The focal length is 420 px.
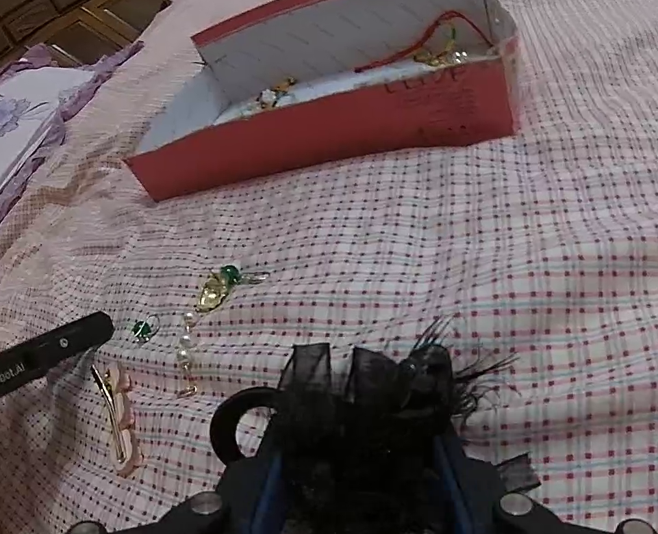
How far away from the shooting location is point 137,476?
0.493 feet

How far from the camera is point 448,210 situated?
0.592 feet

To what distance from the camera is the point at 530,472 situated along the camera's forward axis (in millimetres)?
95

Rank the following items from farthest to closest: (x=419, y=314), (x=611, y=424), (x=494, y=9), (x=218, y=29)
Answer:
(x=218, y=29) → (x=494, y=9) → (x=419, y=314) → (x=611, y=424)

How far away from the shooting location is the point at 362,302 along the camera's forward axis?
160 millimetres

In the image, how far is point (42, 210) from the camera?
0.461 metres

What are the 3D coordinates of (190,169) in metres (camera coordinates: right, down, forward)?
(-0.098, -0.070, 0.281)

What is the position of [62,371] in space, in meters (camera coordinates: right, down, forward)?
(-0.171, 0.060, 0.221)

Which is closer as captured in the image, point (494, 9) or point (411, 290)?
point (411, 290)

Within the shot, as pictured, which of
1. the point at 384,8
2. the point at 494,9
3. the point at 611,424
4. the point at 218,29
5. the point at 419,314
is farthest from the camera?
the point at 218,29

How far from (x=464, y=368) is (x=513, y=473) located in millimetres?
38

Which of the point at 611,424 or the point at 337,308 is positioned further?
the point at 337,308

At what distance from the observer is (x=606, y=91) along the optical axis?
199mm

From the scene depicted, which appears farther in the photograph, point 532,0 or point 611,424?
point 532,0

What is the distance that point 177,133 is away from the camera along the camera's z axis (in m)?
0.349

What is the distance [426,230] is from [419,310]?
0.045 m

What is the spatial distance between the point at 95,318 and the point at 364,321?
16.2cm

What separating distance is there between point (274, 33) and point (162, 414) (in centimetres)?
33.5

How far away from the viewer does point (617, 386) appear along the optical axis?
0.098 metres

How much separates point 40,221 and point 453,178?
1.637ft

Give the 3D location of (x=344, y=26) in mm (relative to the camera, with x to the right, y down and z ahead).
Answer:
(9, -215, 328)

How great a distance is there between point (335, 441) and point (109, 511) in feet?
0.415

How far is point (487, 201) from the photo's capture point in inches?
6.88
